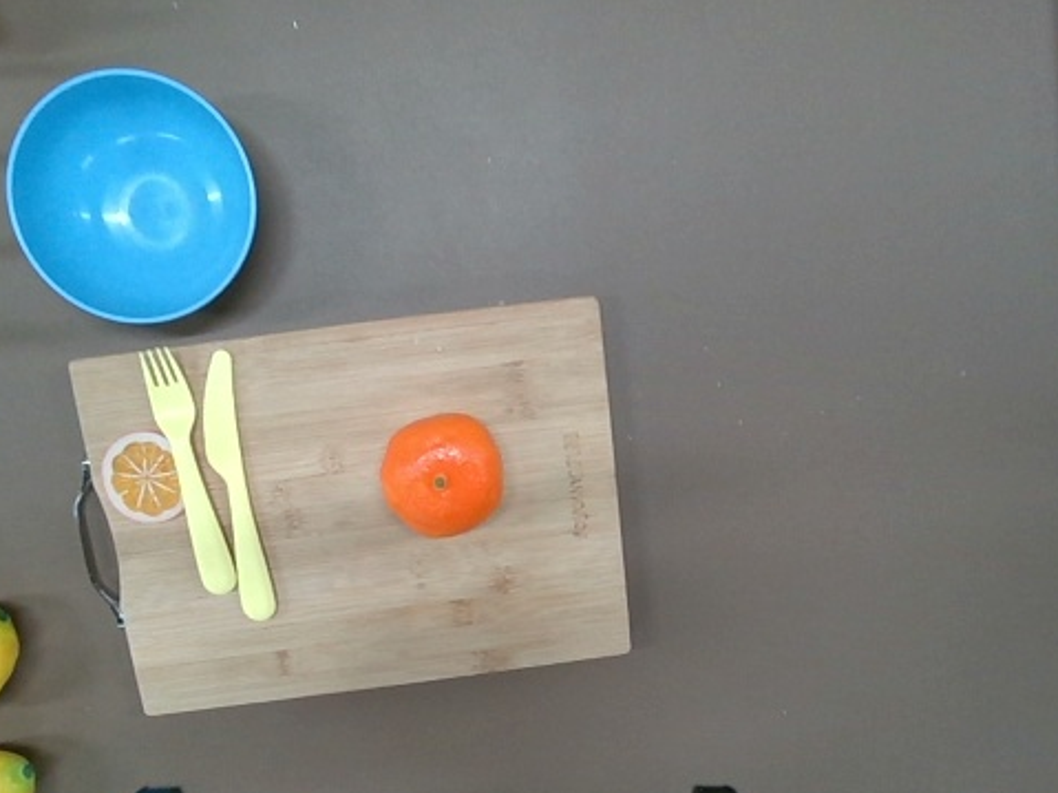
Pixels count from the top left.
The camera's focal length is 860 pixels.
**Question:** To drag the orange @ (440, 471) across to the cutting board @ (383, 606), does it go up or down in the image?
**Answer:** Down.

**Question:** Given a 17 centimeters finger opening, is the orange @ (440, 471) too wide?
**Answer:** No.

